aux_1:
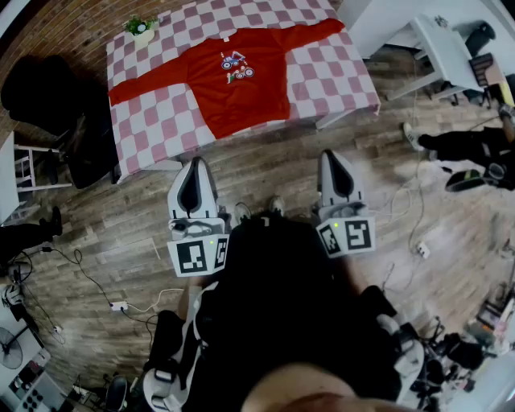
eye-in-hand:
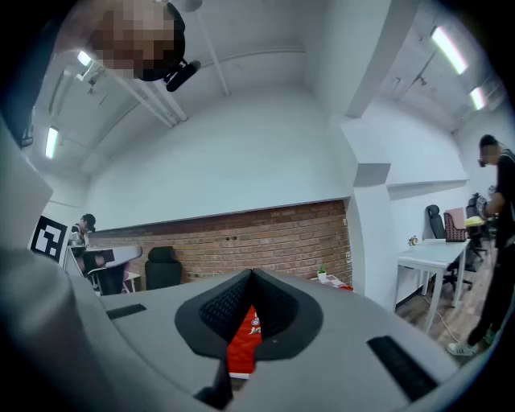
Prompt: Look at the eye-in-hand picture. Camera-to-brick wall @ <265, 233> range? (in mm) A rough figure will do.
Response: 1076

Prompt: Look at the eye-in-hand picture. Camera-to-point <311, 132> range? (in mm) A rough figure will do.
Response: 1038

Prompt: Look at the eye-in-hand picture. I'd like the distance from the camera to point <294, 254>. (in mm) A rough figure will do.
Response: 1011

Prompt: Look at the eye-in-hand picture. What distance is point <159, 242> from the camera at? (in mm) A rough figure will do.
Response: 1221

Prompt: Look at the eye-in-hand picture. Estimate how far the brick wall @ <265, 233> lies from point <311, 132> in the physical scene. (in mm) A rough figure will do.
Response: 1106

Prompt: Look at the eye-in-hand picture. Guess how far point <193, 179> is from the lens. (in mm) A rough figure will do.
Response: 1121

